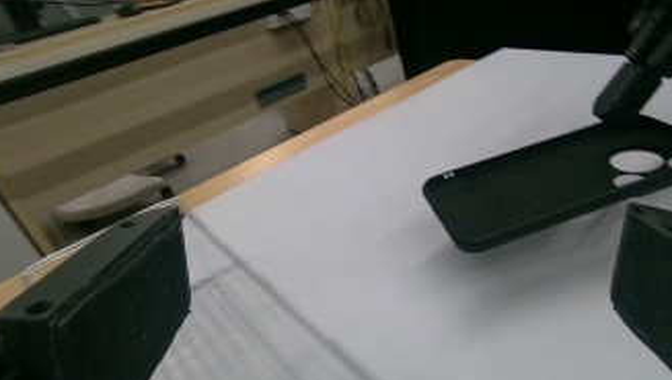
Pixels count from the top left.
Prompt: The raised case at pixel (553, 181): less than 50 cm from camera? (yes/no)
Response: yes

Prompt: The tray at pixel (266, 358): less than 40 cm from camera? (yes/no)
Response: yes

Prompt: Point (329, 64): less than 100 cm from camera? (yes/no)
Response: no

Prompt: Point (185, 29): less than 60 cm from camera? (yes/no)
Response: no

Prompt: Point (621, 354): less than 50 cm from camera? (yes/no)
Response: yes

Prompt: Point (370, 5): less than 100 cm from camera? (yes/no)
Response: no

